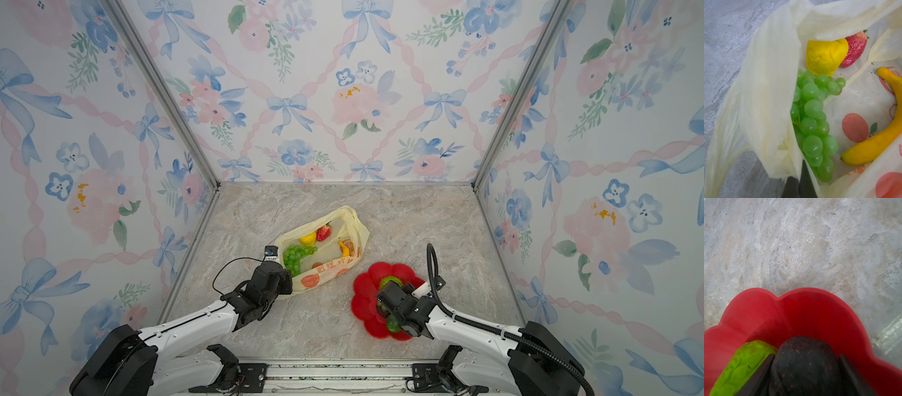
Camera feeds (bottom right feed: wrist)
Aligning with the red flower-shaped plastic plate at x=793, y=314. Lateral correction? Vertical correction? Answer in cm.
Left by 1.7 centimeters, up by 1.9 centimeters
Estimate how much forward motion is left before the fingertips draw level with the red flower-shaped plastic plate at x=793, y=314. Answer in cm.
3.5 centimeters
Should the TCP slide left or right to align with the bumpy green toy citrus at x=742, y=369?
Left
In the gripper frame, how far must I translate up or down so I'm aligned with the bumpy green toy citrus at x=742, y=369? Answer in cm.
Down by 0.8 centimeters
